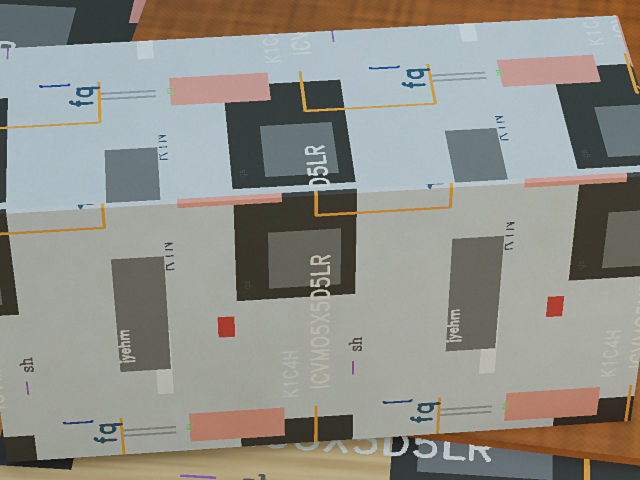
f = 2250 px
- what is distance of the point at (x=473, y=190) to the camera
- 553 mm
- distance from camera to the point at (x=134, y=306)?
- 569 mm
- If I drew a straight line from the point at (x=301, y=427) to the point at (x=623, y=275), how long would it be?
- 97 mm
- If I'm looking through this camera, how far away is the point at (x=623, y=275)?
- 578 mm
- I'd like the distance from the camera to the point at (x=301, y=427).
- 606 mm
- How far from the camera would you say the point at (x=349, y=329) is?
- 582 mm
